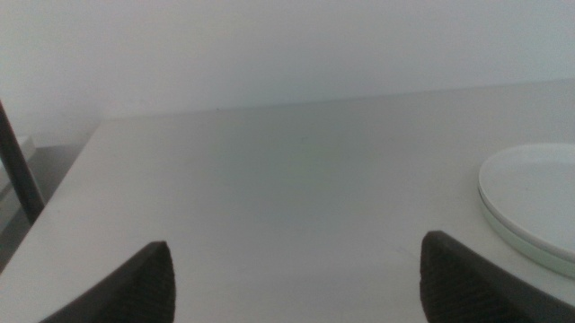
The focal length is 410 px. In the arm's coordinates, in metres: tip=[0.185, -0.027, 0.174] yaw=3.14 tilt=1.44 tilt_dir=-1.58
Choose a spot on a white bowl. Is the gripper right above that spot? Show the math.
White bowl: pixel (539, 187)
Where the gripper would land: below the picture
Error right in the picture: about 0.257 m
Error up in the picture: about 0.266 m
Picture right, in the arm's axes = (cos(yaw), sin(yaw)) = (cos(3.14), sin(3.14)) = (-1.000, 0.002)
Picture up, in the arm's axes = (-sin(yaw), cos(yaw)) = (-0.002, -1.000)
Move = error right * picture right + error up * picture up = 0.257 * (-1.000, 0.002) + 0.266 * (-0.002, -1.000) = (-0.258, -0.265) m
Goal = tip + move = (0.185, -0.027) + (-0.258, -0.265) = (-0.073, -0.292) m
Length of the move = sqrt((-0.258)^2 + (-0.265)^2) = 0.370 m
Lined up (within 0.02 m)? 0.370 >= 0.02, so no
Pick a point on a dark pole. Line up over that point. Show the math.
Dark pole: pixel (18, 166)
Where the gripper would land: below the picture
Error right in the picture: about -0.262 m
Error up in the picture: about 0.256 m
Picture right, in the arm's axes = (cos(yaw), sin(yaw)) = (cos(3.14), sin(3.14)) = (-1.000, 0.002)
Picture up, in the arm's axes = (-sin(yaw), cos(yaw)) = (-0.002, -1.000)
Move = error right * picture right + error up * picture up = -0.262 * (-1.000, 0.002) + 0.256 * (-0.002, -1.000) = (0.261, -0.257) m
Goal = tip + move = (0.185, -0.027) + (0.261, -0.257) = (0.446, -0.284) m
Length of the move = sqrt(0.261^2 + (-0.257)^2) = 0.366 m
Lined up already (within 0.02 m)? 0.366 >= 0.02, so no
